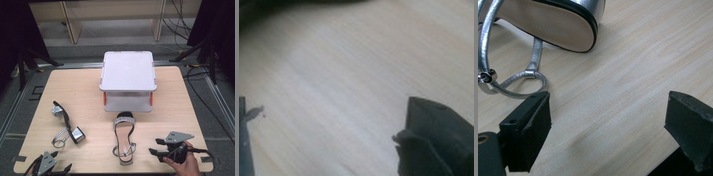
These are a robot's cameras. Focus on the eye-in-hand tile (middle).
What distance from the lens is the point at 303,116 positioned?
0.174m

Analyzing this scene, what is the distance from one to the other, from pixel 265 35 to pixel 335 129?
0.076 m

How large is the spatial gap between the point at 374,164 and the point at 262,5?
4.94 inches

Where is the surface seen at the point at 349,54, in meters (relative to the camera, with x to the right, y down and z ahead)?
(-0.005, -0.019, 0.196)

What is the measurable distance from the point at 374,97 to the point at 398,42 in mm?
40

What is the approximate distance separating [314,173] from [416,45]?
9.2 centimetres

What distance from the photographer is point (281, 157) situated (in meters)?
0.162

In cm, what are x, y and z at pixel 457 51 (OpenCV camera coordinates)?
(5.3, -2.0, 19.9)

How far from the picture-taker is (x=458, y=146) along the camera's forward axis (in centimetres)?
8.0

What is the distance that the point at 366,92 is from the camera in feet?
0.600

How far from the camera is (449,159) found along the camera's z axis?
0.083 metres

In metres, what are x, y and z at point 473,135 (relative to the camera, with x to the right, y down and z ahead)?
(0.026, 0.011, 0.084)

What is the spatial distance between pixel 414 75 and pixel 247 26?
0.104m

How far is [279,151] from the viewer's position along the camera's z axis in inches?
6.42

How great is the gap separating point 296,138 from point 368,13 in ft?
0.301

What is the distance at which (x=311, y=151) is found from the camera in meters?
0.164

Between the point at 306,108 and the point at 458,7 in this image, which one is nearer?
the point at 306,108

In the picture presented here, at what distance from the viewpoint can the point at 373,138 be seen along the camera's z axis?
0.555ft

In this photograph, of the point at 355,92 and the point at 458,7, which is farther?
the point at 458,7

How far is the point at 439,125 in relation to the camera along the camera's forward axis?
0.088 m
